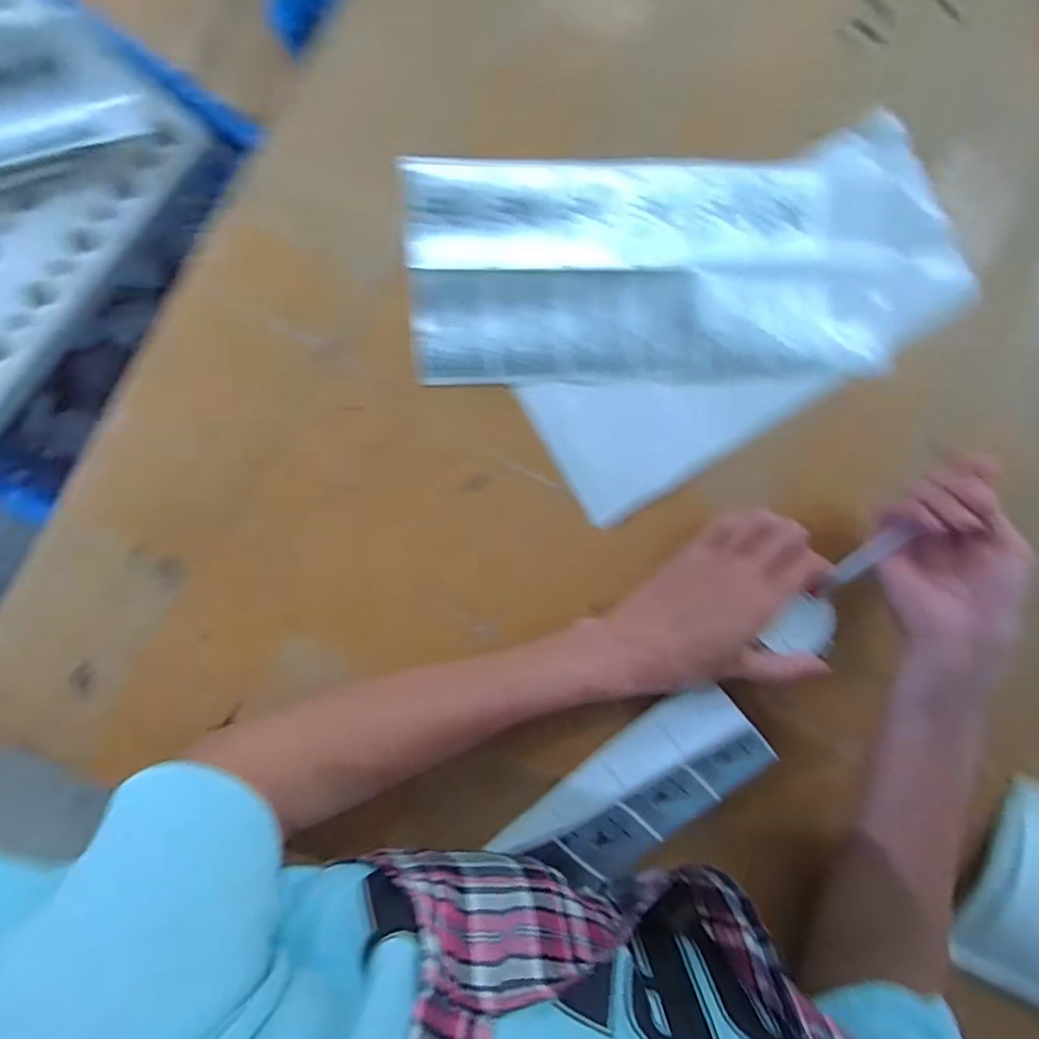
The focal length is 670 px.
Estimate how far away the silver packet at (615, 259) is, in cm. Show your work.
Edges: (406, 271), (876, 271)
Physical span ~ 27.9 cm
Span in the image = 876 - 406 = 470 px
Distance = focal length * physical span / span in the image = 670 * 27.9 / 470 = 39.8 cm
